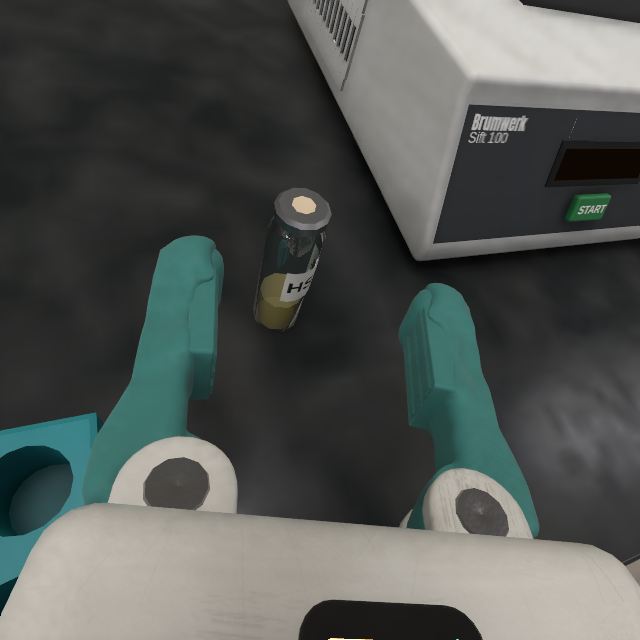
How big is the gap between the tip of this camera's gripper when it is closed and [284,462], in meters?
0.09

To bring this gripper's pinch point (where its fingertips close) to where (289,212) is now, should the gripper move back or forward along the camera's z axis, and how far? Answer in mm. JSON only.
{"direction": "forward", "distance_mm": 23}

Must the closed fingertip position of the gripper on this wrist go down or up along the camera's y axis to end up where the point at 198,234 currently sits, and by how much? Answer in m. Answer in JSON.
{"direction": "up", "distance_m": 0.039}

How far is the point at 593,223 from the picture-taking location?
0.27 meters

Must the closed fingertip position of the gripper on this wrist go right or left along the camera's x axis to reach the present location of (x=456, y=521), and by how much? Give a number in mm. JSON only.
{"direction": "right", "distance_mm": 23}

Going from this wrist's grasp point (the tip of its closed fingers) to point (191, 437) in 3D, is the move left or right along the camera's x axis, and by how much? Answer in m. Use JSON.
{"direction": "left", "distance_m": 0.020}

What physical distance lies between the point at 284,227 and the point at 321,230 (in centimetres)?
1.3

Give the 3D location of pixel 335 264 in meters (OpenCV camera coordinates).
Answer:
(0.009, -0.032, 0.239)

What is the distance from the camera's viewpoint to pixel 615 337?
261mm

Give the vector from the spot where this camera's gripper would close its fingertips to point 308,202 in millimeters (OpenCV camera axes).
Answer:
(-3, -35, 27)

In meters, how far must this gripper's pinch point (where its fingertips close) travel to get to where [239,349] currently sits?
0.09

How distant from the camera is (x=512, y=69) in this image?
0.626ft

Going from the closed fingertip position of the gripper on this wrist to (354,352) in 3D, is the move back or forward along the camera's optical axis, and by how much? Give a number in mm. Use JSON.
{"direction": "forward", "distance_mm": 89}

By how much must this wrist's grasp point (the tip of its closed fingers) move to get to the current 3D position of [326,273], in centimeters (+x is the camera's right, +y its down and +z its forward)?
(0.4, -1.8, 11.1)

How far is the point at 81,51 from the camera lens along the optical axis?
284mm

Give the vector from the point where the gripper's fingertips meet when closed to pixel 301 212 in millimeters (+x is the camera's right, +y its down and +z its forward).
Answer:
(-6, -30, 24)

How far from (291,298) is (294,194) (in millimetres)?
47

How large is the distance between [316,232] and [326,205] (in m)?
0.01

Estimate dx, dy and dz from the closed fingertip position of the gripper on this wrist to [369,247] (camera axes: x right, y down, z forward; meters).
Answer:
(0.031, -0.036, 0.129)

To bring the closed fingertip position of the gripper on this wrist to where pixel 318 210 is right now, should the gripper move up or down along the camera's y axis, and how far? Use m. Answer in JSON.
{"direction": "up", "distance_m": 0.032}
